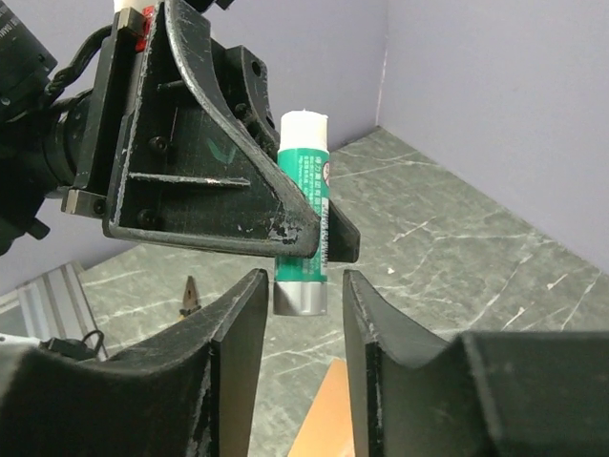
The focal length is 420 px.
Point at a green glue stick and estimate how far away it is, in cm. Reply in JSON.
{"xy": [301, 278], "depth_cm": 14.3}
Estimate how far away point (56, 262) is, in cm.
72.2
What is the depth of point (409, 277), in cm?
68.1
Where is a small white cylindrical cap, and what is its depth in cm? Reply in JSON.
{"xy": [304, 125], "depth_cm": 15.3}
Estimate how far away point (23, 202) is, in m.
0.238
